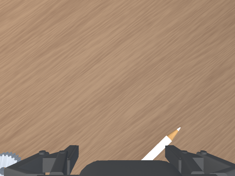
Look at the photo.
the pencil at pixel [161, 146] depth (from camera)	20 cm
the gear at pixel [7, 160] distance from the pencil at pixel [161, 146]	19 cm
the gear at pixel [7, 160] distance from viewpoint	19 cm
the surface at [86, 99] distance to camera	20 cm
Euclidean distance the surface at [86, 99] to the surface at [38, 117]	6 cm
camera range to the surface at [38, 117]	20 cm
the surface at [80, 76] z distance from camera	20 cm
